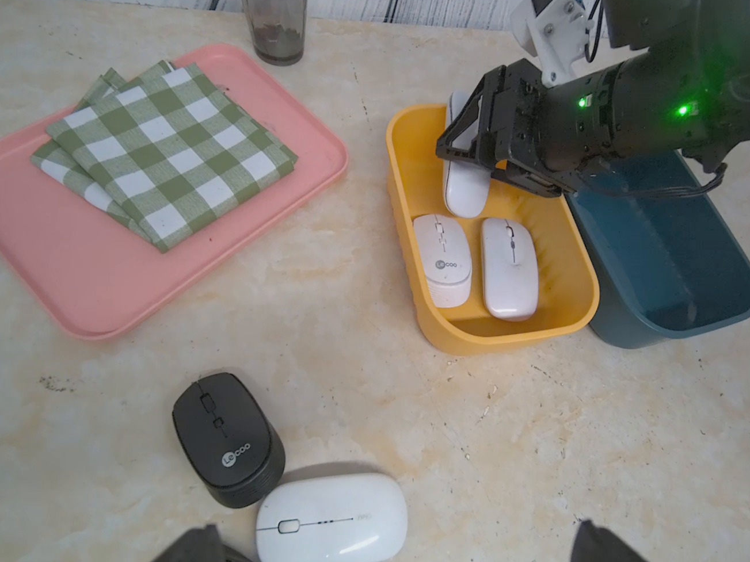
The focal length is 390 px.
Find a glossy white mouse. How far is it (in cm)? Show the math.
Location: (440, 234)
Opposite edges: (435, 214), (458, 305)
Size in the image = √((458 − 435)² + (305 − 214)²) = 94 px
Actual size ≈ 9.2 cm
Distance from the camera = focal length × actual size ÷ size in the image = 390 × 9.2 ÷ 94 = 38.2 cm
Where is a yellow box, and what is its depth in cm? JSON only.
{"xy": [566, 291], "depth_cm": 35.6}
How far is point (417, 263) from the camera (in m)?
0.31
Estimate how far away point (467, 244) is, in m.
0.37
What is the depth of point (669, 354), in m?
0.40
